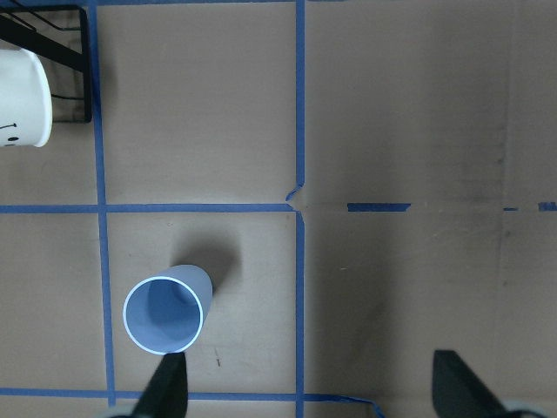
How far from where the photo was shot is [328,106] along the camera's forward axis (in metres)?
0.466

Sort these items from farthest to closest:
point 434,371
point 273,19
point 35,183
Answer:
1. point 35,183
2. point 273,19
3. point 434,371

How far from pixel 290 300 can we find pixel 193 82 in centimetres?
28.3

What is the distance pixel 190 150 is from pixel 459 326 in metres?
0.387

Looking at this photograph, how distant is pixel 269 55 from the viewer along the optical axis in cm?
46.2

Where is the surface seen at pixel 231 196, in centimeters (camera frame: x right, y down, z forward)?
(-6.1, -1.5, 48.2)

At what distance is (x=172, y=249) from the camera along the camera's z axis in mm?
491

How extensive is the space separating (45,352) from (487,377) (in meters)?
0.554

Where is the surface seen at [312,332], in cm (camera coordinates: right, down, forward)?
(3.8, 15.2, 49.5)

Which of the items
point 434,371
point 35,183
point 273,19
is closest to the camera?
point 434,371

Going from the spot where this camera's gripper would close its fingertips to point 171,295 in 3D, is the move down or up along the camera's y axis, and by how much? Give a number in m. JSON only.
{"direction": "down", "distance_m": 0.047}

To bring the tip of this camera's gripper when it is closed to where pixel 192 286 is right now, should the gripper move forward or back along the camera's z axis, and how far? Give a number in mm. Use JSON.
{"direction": "forward", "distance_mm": 243}

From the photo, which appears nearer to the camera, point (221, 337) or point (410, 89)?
point (410, 89)

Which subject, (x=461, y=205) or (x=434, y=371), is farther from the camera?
(x=461, y=205)

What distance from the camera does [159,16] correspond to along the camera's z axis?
18.17 inches

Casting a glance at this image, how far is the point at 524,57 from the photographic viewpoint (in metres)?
0.452

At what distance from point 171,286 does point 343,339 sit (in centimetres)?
22.1

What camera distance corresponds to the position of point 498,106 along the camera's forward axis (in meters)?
0.459

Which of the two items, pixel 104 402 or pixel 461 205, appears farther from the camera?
pixel 104 402

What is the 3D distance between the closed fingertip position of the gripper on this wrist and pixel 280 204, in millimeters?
326

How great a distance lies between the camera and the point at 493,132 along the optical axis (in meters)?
0.462

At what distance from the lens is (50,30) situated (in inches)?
18.30

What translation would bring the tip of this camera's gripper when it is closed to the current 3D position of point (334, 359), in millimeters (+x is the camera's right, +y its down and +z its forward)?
(53, 128, 337)

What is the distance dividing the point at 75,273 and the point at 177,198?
6.30 inches

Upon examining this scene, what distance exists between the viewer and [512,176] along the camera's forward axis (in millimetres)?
467

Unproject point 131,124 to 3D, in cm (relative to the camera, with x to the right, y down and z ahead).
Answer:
(-17.8, -9.9, 47.6)

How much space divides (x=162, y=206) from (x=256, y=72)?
0.635 feet
